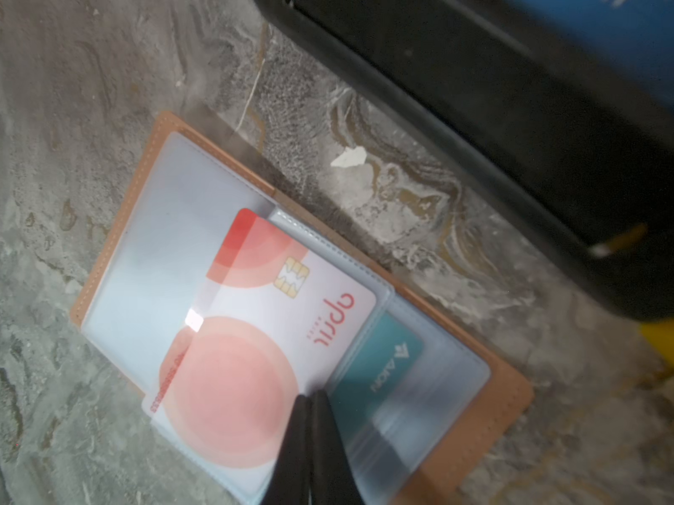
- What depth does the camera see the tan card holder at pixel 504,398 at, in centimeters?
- 9.2 cm.
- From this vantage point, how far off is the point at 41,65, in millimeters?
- The camera is 144 mm from the point at 41,65.
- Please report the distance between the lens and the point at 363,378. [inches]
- Somewhere near 3.7 in.
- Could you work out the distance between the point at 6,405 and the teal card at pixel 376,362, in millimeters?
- Looks like 231 mm.
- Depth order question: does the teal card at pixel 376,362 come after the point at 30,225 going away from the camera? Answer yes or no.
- no
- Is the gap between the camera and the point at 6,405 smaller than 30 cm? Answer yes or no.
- yes
